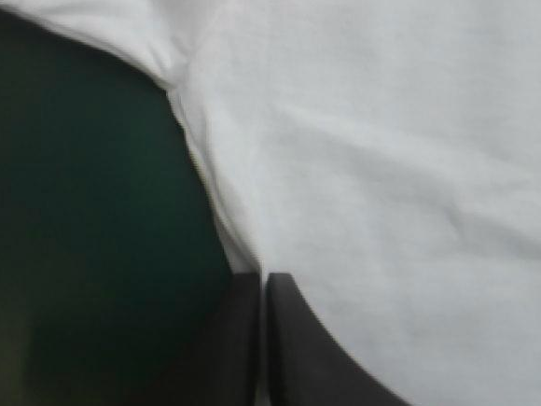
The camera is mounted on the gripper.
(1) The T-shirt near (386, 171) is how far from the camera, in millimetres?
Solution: 123 millimetres
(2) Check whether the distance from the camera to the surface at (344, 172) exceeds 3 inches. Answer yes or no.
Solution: yes
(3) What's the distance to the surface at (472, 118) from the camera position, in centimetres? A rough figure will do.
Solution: 13 centimetres
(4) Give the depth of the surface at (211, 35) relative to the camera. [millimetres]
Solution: 120 millimetres
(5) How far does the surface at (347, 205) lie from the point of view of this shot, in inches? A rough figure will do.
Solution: 5 inches
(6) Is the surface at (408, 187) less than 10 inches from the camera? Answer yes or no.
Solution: yes
